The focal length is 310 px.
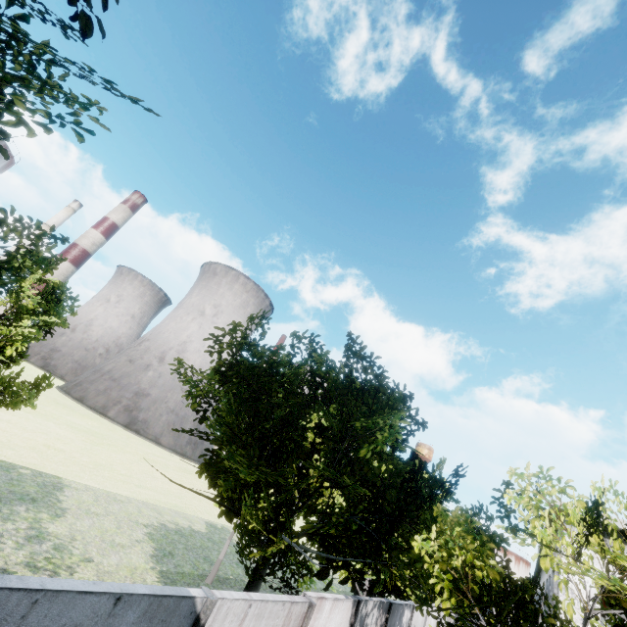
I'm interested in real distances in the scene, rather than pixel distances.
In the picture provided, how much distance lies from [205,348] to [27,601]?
7693 cm

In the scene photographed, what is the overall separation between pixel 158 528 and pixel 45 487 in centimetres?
633

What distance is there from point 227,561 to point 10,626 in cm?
2085

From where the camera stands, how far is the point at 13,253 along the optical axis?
6.43 m

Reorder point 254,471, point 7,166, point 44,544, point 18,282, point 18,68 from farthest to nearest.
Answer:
point 7,166 → point 44,544 → point 18,282 → point 254,471 → point 18,68

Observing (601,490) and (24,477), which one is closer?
(601,490)

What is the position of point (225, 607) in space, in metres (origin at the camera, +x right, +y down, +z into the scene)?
(-1.17, 3.93, 4.18)

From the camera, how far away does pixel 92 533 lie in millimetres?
13469

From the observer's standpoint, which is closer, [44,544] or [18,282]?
[18,282]

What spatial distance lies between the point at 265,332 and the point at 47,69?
23.0ft

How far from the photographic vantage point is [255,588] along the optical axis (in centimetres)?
881

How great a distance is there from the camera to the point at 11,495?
12961 mm

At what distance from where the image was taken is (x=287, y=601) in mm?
5242

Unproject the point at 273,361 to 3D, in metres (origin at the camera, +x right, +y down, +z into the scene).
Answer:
(-1.06, 1.30, 8.39)

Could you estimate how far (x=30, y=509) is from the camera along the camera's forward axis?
12.7m

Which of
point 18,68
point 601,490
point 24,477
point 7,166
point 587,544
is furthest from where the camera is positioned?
point 7,166

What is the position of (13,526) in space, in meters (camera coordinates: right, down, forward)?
(-10.48, 7.43, 10.94)

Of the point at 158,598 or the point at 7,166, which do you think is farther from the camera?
the point at 7,166

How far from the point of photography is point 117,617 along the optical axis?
3088mm

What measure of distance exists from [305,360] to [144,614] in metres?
6.81

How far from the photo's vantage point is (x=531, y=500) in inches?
268

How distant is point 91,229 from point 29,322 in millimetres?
60999

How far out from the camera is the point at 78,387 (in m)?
63.0
